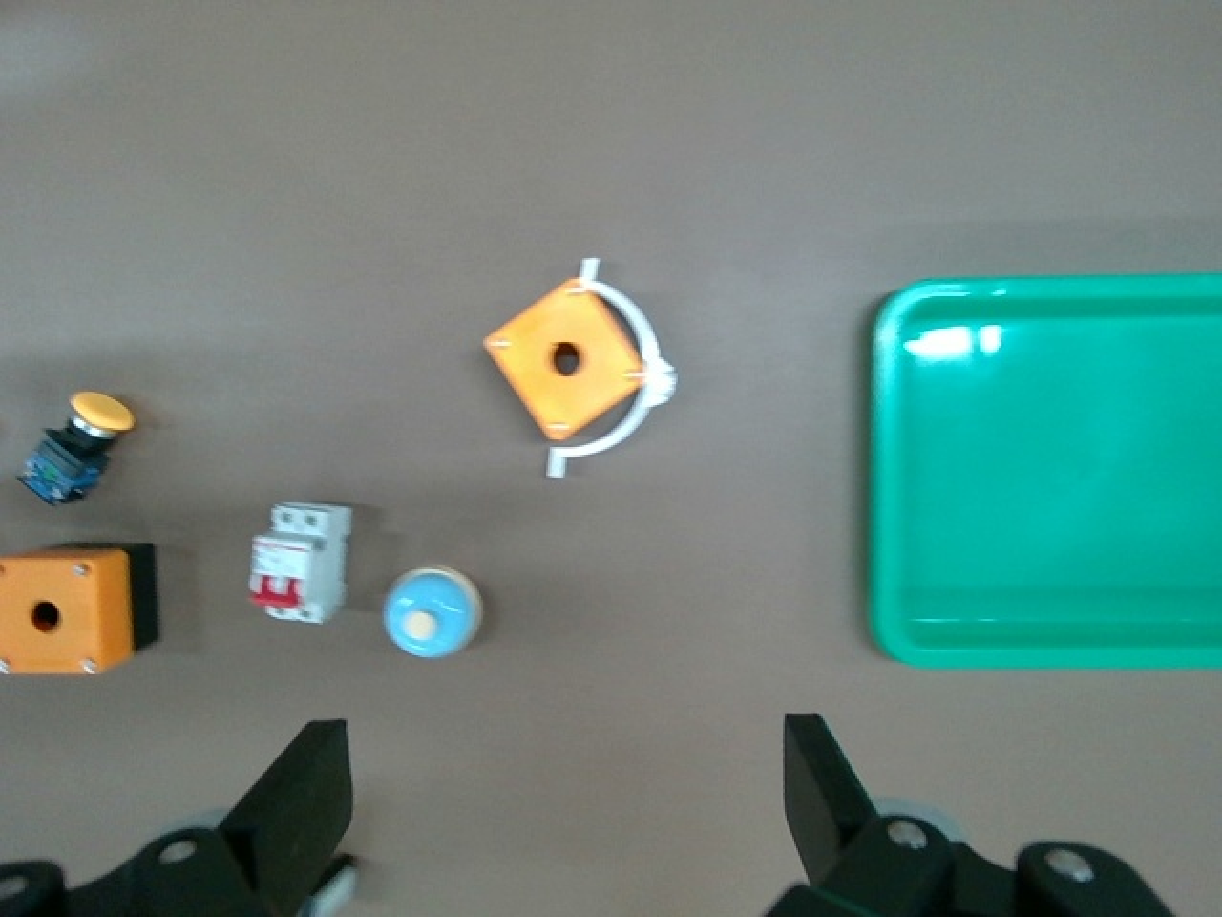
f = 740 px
Quick one: depth of the tray? I need it in m. Answer: Around 0.515 m
Let's figure out how wide the breaker @ (298, 558) is. I need it in m. Answer: Around 0.065 m
Depth reading at the breaker @ (298, 558)? I need it in m. Answer: Around 0.476 m
How far does the tray @ (1045, 476) sit from the breaker @ (298, 558)? I need it in m. Answer: Around 0.511 m
